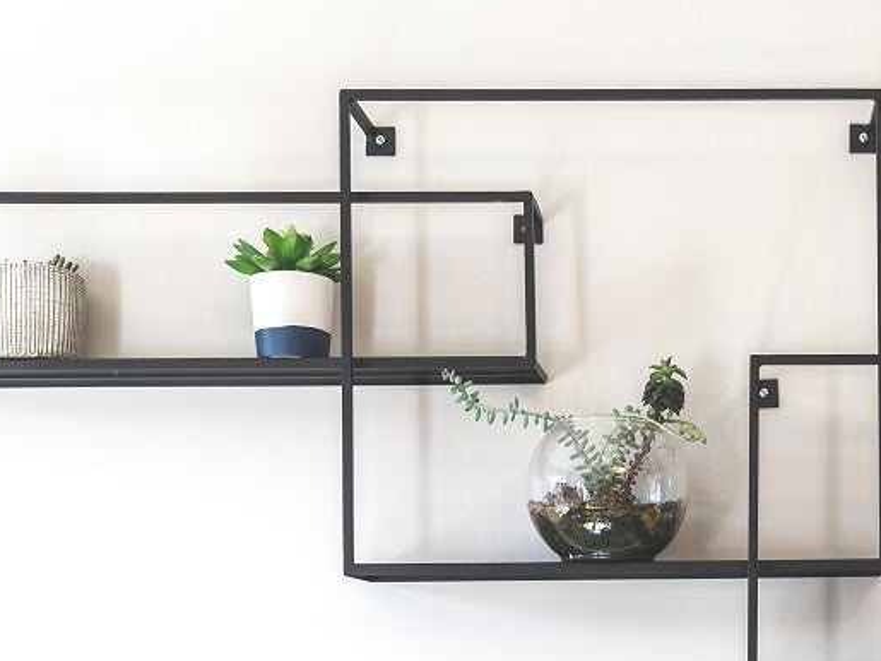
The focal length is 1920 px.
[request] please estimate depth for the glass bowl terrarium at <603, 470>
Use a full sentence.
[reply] The camera is separated from the glass bowl terrarium at <603, 470> by 5.5 ft.
